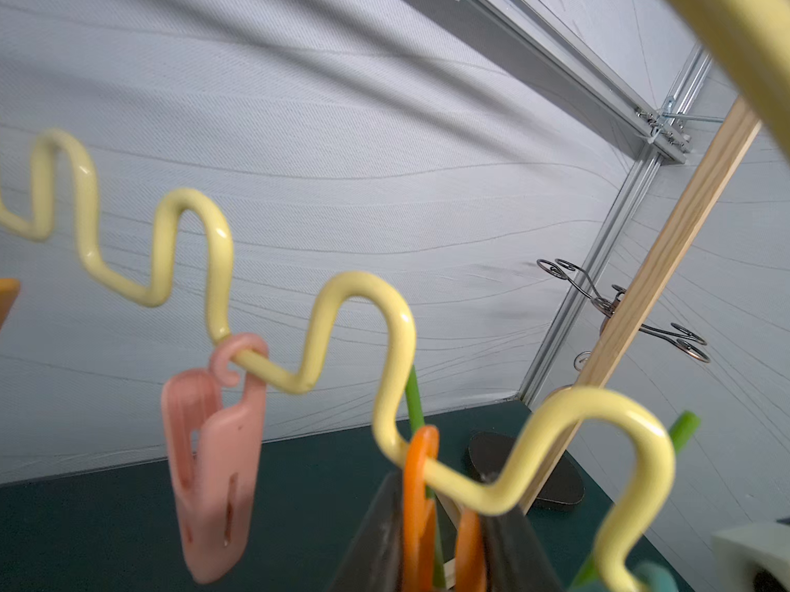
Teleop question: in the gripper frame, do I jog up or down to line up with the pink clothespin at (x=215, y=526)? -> down
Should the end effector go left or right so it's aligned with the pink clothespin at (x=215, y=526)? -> left
